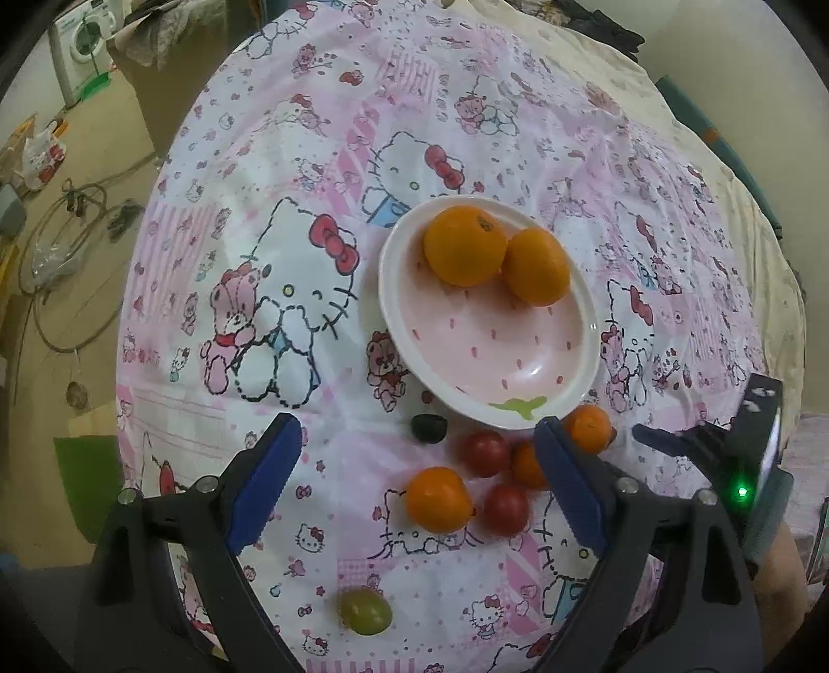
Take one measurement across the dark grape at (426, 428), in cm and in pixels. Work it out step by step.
Physical size: about 2.4 cm
Endpoints: (410, 428), (447, 428)
Size in the image = 447 - 410 = 37 px
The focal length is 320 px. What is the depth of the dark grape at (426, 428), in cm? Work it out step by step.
Distance from the camera = focal length * physical size / size in the image = 320 * 2.4 / 37 = 20.8 cm
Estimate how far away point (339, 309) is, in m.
0.201
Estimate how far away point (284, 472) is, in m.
0.093
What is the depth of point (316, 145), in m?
0.231
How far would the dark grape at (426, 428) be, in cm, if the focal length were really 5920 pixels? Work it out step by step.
Distance from the camera = focal length * physical size / size in the image = 5920 * 2.4 / 37 = 384.0 cm
